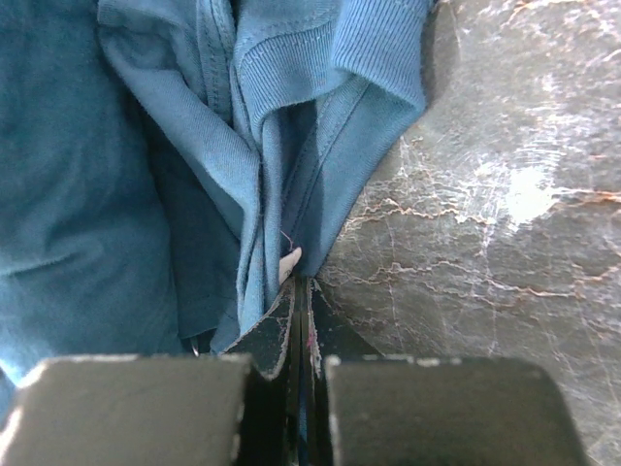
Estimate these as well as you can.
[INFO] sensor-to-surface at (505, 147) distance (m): 0.080
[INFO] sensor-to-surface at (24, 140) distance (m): 0.098
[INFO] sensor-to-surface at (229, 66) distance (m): 0.116
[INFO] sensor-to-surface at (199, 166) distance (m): 0.125
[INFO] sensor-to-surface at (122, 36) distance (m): 0.113
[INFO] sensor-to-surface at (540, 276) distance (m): 0.081
